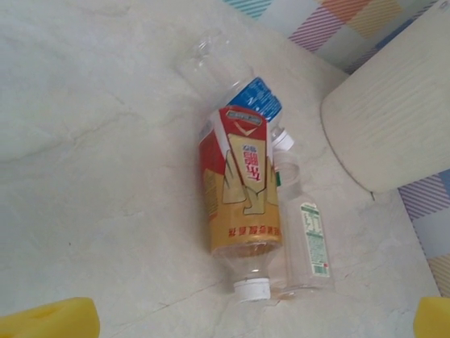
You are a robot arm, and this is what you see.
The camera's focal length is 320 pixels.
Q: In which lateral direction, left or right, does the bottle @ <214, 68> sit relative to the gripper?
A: I'd say left.
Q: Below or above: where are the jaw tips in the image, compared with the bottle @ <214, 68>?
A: In the image, the jaw tips are below the bottle @ <214, 68>.
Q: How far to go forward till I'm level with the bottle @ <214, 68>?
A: About 29.6 centimetres.
